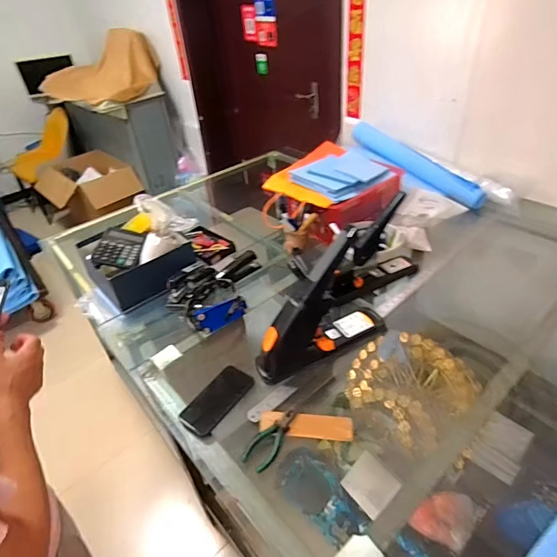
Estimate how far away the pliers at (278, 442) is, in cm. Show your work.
Edges: (295, 413), (256, 471)
Physical span across the line of sight ≈ 13.3 cm
Span in pixels = √((295 − 256)² + (471 − 413)²) = 70 px
Focal length ≈ 400 px
Distance = focal length × physical span / span in pixels = 400 × 13.3 / 70 = 76.0 cm
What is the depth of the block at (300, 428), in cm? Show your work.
Edges: (259, 422), (354, 430)
Physical span across the line of sight ≈ 18.4 cm
Span in pixels = √((354 − 259)² + (430 − 422)²) = 95 px
Distance = focal length × physical span / span in pixels = 400 × 18.4 / 95 = 77.5 cm
